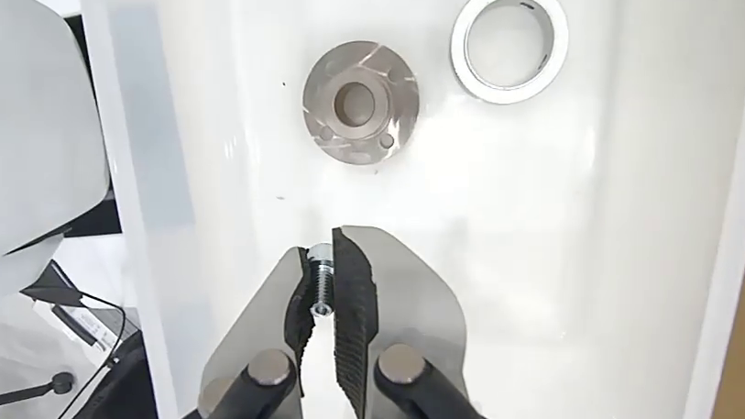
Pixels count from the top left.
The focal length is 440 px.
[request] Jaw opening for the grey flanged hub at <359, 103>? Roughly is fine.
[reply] roughly 2 inches
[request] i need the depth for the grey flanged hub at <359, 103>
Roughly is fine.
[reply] roughly 8 inches
